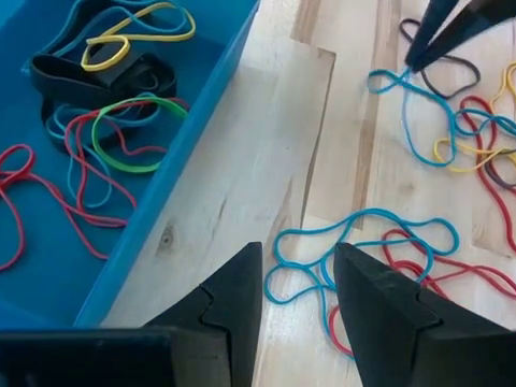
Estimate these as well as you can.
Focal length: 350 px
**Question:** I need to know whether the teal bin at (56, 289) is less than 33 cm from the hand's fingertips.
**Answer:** Yes

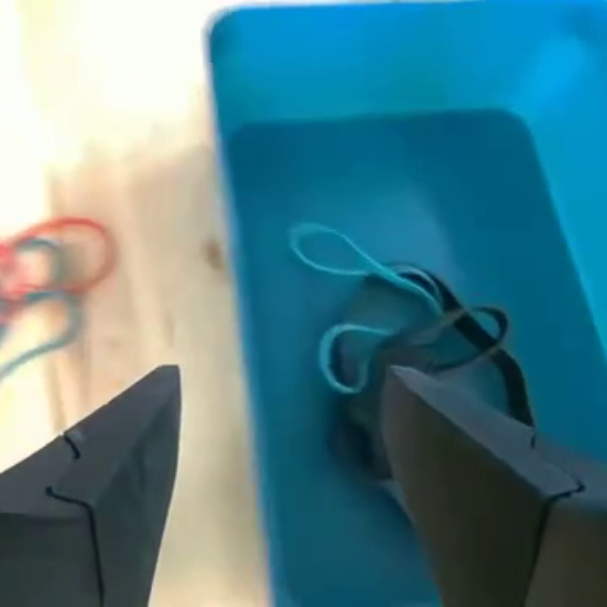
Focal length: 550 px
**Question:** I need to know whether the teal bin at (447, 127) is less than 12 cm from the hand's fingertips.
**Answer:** No

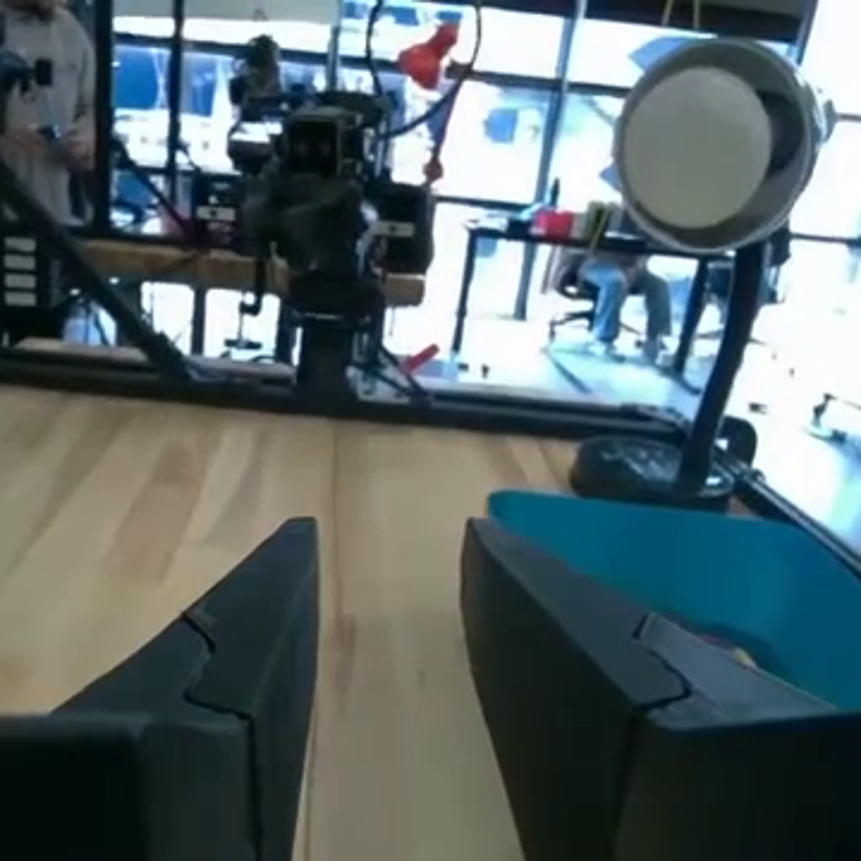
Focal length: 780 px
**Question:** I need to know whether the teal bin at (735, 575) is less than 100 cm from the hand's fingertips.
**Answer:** Yes

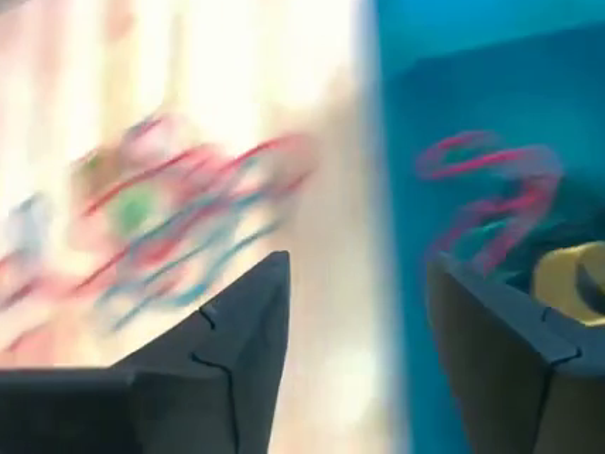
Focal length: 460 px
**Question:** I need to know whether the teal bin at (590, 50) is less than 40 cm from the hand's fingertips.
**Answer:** Yes

